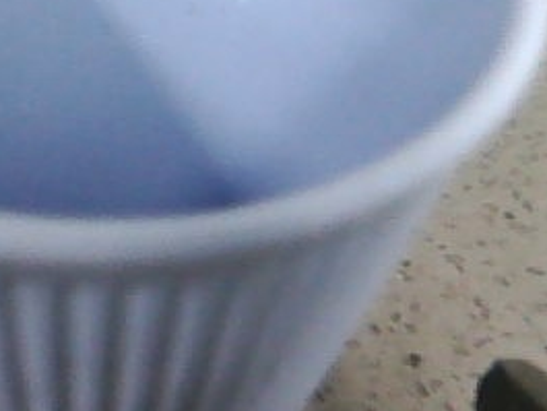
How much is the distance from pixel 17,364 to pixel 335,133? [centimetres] roughly 6.3 cm
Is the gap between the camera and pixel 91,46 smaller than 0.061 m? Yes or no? no
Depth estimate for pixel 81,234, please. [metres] roughly 0.069 m
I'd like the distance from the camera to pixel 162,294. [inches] roughly 2.9 in
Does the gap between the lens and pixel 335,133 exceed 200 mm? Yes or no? no
